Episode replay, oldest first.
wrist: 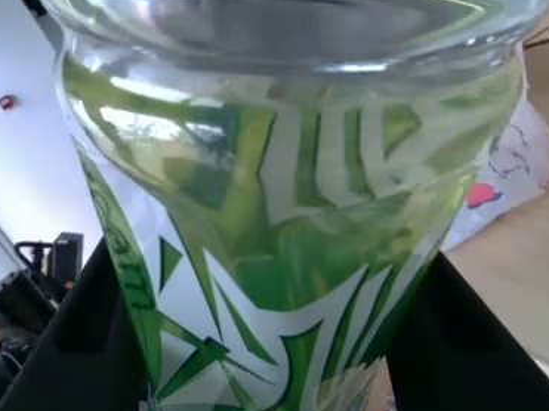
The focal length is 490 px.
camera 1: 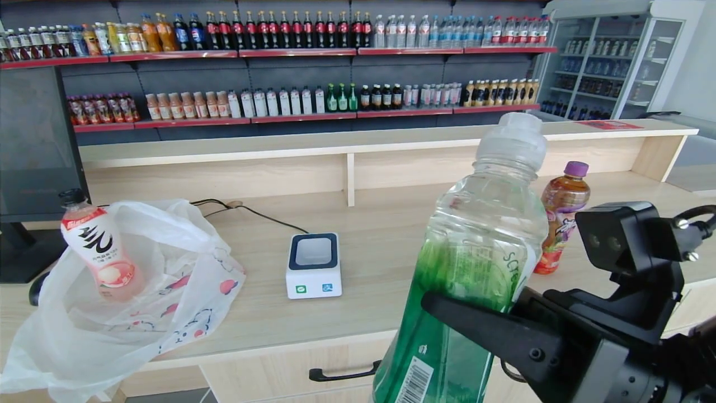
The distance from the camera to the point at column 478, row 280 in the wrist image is 435mm.
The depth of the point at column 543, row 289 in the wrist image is 393mm.
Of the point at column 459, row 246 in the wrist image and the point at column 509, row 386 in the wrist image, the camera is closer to the point at column 509, row 386 in the wrist image.
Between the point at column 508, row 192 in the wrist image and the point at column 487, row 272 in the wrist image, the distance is 85mm.
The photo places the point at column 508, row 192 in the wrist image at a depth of 473mm.
